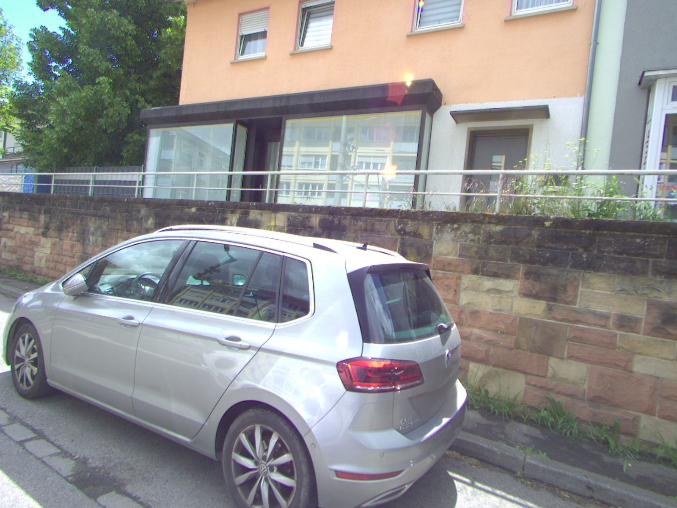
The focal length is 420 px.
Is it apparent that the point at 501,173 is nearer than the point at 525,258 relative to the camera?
No

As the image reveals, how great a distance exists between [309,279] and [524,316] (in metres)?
2.53

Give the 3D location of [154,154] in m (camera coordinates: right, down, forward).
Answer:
(-5.25, -2.74, 12.17)

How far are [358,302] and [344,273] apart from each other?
0.70 ft

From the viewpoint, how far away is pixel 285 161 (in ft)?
32.3

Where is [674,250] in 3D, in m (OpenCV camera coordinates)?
(2.73, -0.03, 3.33)

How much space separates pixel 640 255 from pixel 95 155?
48.8 ft

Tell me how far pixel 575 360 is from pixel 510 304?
715 mm

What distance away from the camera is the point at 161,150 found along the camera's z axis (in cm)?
1201

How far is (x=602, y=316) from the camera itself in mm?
3566

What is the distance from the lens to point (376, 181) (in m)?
9.42

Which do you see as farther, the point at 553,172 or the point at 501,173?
the point at 501,173

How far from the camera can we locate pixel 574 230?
3750 millimetres

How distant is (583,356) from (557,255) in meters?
0.89

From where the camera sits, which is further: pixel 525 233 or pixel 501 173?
pixel 501 173

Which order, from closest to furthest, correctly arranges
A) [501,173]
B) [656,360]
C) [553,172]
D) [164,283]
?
[164,283] → [656,360] → [553,172] → [501,173]

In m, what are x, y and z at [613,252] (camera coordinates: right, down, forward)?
(2.37, -0.01, 3.53)

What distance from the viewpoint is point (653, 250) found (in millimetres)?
3384

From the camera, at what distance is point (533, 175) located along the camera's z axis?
4.08 meters

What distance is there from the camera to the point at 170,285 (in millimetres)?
2941

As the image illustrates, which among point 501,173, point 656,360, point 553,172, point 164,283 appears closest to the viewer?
point 164,283

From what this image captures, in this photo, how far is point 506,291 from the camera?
3996mm

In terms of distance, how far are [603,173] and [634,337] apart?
1.41 m
